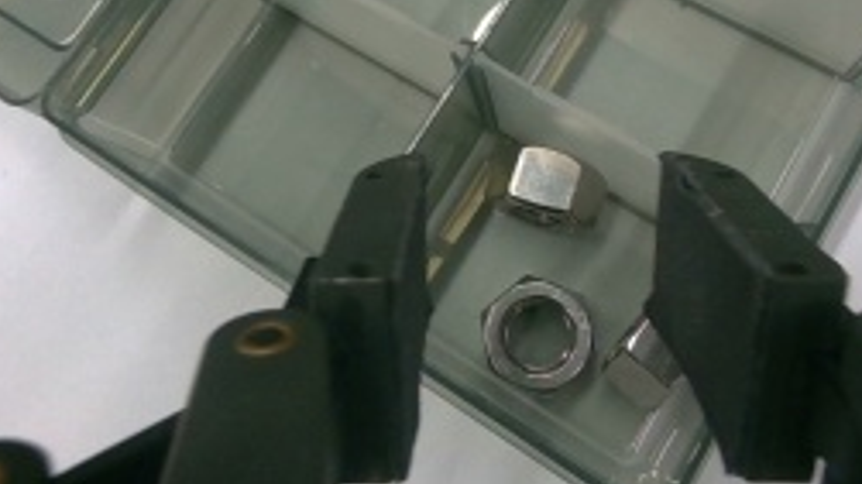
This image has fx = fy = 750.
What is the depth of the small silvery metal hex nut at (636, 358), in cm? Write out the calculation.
Physical size: about 1.2 cm
Edge pixels: (619, 344), (670, 386)
Size in the image = sqrt((670 - 619)^2 + (386 - 344)^2) = 66 px
Depth = focal length * physical size / size in the image = 750 * 1.2 / 66 = 13.6 cm
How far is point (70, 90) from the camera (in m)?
0.137
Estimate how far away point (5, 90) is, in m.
0.183
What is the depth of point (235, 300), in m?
0.166
